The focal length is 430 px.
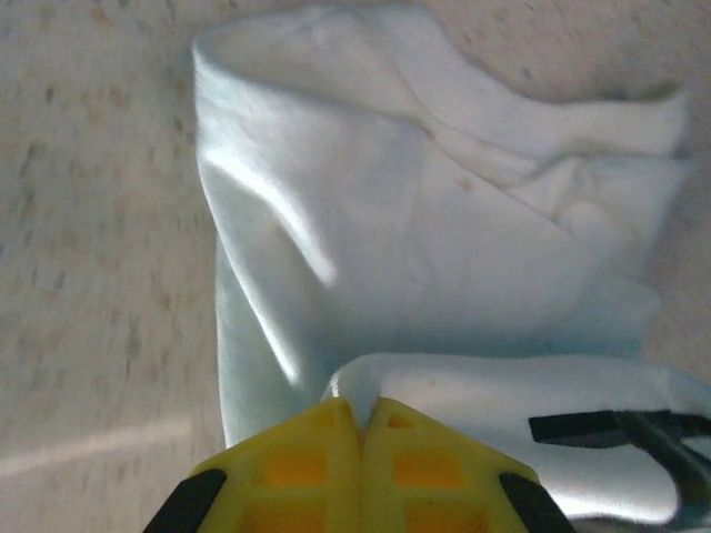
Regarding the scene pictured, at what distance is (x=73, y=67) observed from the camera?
96mm

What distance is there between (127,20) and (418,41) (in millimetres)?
86

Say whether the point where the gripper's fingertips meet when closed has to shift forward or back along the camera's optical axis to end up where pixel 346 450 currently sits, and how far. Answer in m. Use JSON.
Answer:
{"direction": "back", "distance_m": 0.024}

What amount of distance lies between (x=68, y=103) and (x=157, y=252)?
0.130 feet

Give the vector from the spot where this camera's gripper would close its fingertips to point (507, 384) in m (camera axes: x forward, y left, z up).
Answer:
(0.037, -0.045, -0.002)

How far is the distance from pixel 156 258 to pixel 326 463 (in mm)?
75

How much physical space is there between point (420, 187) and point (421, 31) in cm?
5.1

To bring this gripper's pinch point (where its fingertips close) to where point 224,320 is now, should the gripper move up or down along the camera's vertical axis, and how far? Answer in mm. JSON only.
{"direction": "up", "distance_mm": 18}

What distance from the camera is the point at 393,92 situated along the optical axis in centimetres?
14.0

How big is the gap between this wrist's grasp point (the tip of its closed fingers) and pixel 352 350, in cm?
5.7

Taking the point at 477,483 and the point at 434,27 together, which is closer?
the point at 477,483

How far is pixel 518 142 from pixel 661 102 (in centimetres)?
10.2

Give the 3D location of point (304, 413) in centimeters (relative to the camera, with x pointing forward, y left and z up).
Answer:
(8.2, 1.0, -2.8)

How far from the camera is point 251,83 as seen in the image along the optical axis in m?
0.115

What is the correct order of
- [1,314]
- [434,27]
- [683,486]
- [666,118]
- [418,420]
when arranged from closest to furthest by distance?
[418,420] → [1,314] → [683,486] → [434,27] → [666,118]

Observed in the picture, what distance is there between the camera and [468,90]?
156 millimetres

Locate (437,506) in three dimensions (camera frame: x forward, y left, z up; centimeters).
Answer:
(5.7, -1.1, -3.2)

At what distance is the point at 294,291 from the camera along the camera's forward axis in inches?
5.24

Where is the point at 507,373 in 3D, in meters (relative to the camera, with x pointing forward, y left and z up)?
(0.133, -0.047, -0.033)

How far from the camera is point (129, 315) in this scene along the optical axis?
115mm

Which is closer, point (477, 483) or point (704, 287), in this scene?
point (477, 483)

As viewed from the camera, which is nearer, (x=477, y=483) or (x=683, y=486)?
(x=477, y=483)

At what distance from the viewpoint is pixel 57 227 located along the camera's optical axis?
10.2 cm

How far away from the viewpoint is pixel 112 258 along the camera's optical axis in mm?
110

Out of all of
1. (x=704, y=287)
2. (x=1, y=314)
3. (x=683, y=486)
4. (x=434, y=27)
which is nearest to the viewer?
(x=1, y=314)

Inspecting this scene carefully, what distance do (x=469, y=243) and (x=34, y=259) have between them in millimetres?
142

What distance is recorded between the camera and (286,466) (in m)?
0.071
